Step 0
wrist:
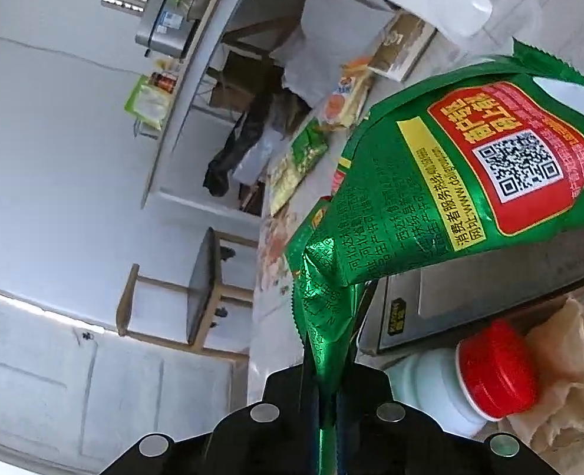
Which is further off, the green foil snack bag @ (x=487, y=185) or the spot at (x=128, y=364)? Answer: the spot at (x=128, y=364)
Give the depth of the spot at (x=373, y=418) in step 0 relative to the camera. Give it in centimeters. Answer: 7.5cm
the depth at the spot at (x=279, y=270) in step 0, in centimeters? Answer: 47.3cm
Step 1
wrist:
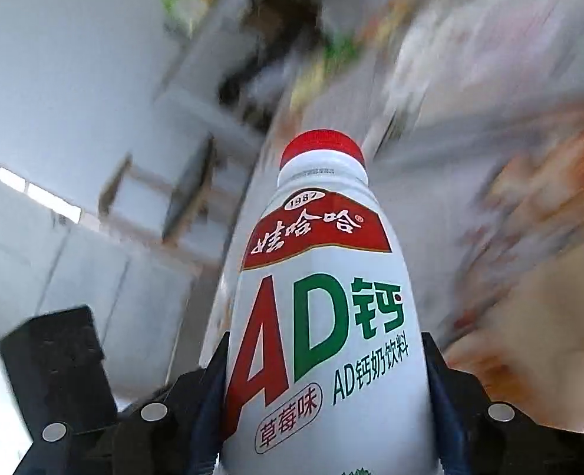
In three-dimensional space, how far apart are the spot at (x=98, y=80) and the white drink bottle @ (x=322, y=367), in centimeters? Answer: 219.4cm
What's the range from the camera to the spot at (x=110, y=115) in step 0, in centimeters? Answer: 208.2cm
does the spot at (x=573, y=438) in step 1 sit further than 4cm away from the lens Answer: yes
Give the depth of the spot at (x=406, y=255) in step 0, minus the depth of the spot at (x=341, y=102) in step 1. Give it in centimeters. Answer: -30.3cm
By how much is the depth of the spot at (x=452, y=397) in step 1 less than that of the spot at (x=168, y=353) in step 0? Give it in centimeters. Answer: 179.7cm
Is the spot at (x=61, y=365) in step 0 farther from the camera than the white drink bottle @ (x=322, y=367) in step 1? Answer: yes
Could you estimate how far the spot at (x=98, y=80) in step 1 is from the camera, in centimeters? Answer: 172.3cm
